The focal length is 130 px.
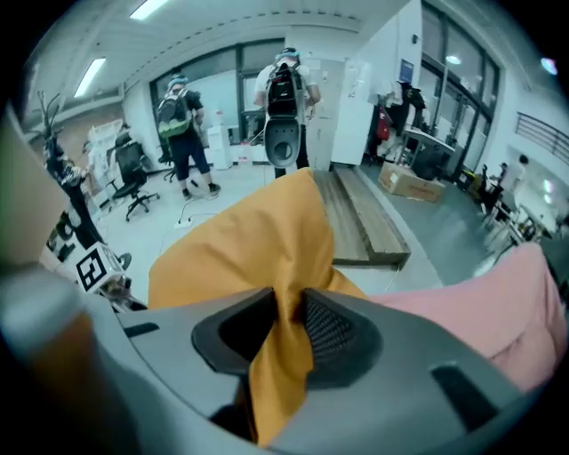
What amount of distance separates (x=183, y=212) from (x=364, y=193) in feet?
7.443

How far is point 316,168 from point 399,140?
5.351 feet

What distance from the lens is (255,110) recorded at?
213.1 cm

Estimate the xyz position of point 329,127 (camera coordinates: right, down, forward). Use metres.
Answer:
(0.597, -1.460, 1.696)

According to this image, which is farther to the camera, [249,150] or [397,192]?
[249,150]

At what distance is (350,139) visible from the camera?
1.710 meters

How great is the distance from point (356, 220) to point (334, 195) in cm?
49.8

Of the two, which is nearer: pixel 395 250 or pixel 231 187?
pixel 395 250

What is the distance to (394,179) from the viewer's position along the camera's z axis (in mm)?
1214

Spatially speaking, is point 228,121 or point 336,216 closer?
point 336,216

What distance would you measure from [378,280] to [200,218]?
6.120 feet

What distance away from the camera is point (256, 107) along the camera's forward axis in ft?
6.879

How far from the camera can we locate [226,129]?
6.999 ft

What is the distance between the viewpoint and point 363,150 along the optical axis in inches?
70.31

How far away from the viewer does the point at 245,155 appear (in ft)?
8.068

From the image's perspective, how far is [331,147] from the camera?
1.889 metres

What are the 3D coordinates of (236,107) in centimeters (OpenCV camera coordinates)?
(-103.1, -232.3, 202.1)
